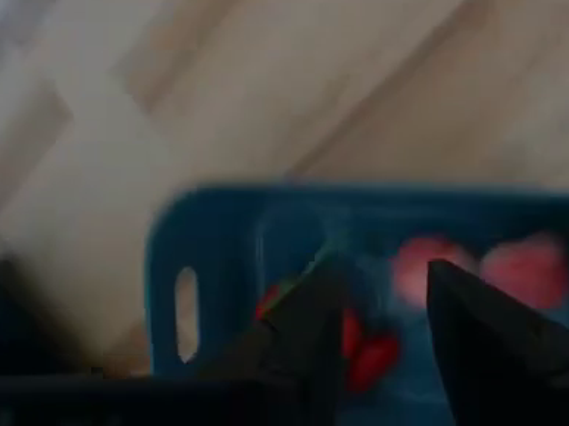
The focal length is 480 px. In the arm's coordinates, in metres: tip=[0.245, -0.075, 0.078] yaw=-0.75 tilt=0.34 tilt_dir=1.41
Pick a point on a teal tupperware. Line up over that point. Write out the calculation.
Teal tupperware: pixel (403, 293)
Spot straight below the gripper: (407, 234)
Offset right in the image ≈ 0.000 m
Offset up in the image ≈ -0.021 m
Image right, in the arm's axes = (cos(yaw), sin(yaw)) = (cos(-0.75), sin(-0.75)) = (0.732, -0.682)
Image up, in the arm's axes = (-sin(yaw), cos(yaw)) = (0.682, 0.732)
Move = offset right × image right + offset up × image up = 0.000 × (0.732, -0.682) + (-0.021) × (0.682, 0.732) = (-0.014, -0.015) m
Goal = tip + move = (0.245, -0.075) + (-0.014, -0.015) = (0.231, -0.090) m
Length of the move = √((-0.014)² + (-0.015)²) = 0.021 m
Lined up before moving (within 0.02 m)? 0.021 ≥ 0.02, so no
